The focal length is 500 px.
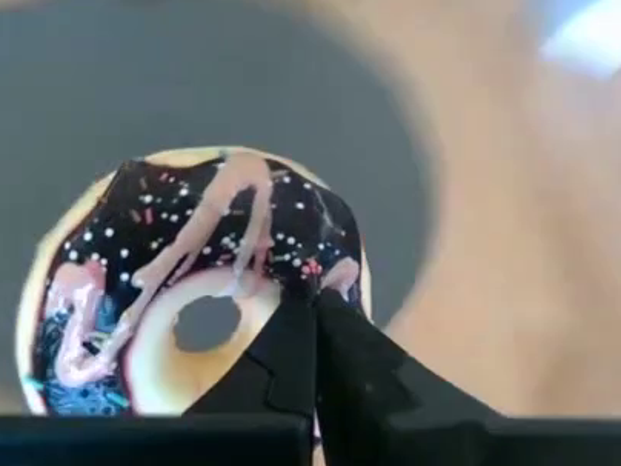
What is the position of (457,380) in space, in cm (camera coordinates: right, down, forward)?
(8.1, 8.2, 28.5)

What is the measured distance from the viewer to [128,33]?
1.354ft

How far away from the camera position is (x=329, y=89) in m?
0.42

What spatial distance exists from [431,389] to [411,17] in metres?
0.52

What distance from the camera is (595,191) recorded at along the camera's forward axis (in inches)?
16.06

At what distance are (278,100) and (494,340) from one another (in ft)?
0.77

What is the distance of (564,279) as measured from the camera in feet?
1.14

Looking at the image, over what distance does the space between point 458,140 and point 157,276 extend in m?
0.35

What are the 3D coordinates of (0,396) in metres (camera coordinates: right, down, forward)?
(-0.149, 0.078, 0.226)

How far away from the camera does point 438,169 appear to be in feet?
1.27

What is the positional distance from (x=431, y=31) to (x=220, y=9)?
0.21m

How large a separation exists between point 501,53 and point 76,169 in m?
0.41

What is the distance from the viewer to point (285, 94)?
403mm

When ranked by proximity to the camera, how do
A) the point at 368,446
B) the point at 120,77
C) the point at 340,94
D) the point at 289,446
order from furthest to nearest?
1. the point at 340,94
2. the point at 120,77
3. the point at 368,446
4. the point at 289,446

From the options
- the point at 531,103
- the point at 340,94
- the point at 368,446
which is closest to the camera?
the point at 368,446

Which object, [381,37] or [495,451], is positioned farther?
[381,37]

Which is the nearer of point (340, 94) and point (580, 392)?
point (580, 392)

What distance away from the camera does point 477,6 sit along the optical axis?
1.822ft

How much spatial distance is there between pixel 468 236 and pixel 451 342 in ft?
0.28

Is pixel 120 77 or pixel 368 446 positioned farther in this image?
pixel 120 77

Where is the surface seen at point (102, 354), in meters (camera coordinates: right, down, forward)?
(-0.048, 0.028, 0.112)

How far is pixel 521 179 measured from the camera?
39.9cm

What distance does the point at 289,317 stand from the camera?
8.9cm
